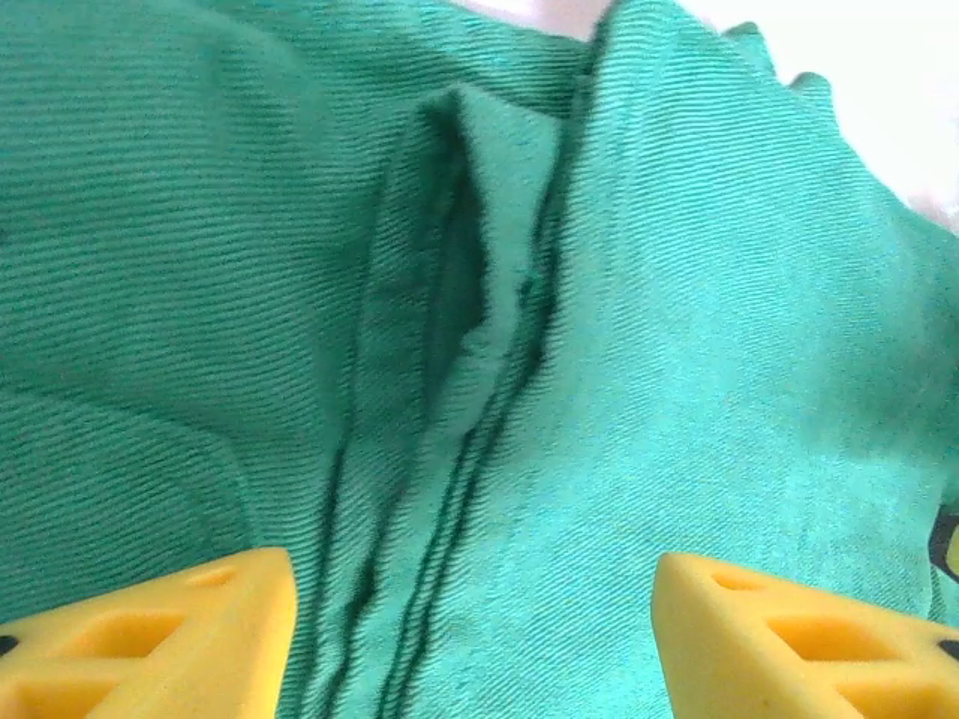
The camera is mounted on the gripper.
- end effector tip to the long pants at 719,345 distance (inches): 4.0
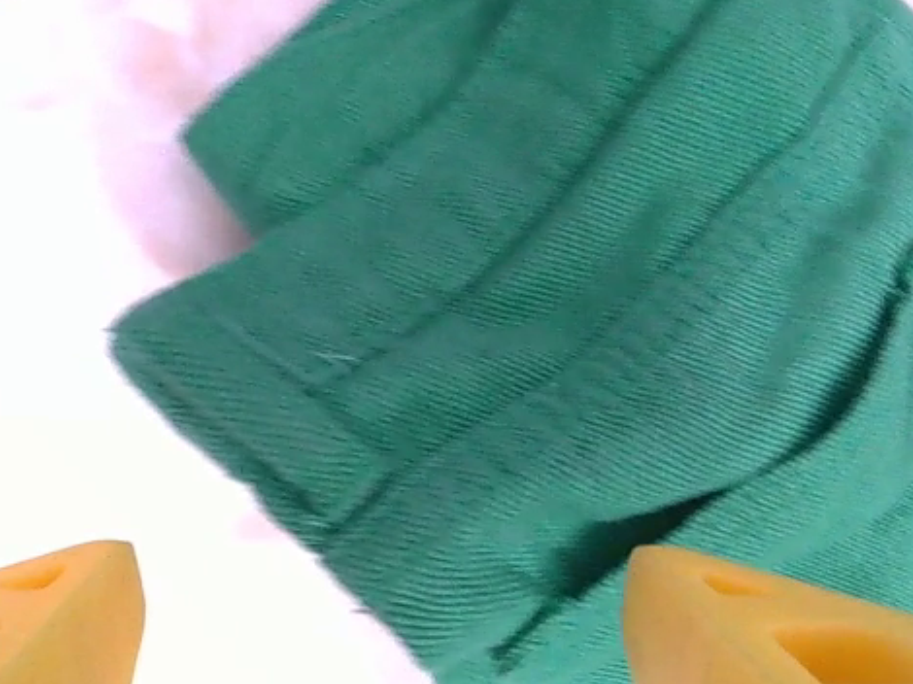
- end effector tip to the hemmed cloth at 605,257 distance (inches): 3.3
